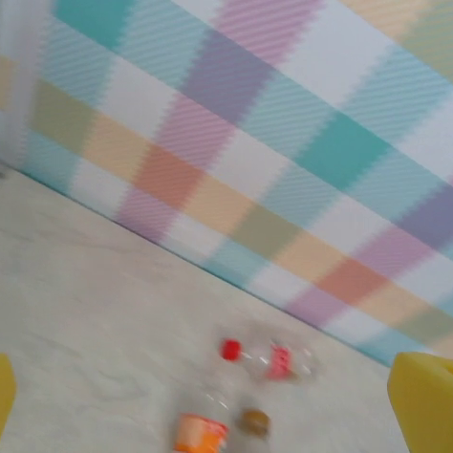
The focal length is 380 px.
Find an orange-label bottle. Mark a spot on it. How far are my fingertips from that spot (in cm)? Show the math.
Where the fingertips would meet: pixel (201, 372), depth ≈ 9.3 cm
Orange-label bottle: pixel (202, 437), depth ≈ 43.1 cm
Forward = object depth - fingertip depth = 43.1 - 9.3 = 33.8 cm
Right of the fingertips ≈ 0.4 cm
Down from the fingertips ≈ 20.3 cm
Total distance = sqrt(forward^2 + right^2 + down^2) = sqrt(33.8^2 + 0.4^2 + 20.3^2) = 39.4 cm
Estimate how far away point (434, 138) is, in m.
0.44
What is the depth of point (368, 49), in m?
0.40
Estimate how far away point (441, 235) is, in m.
0.53
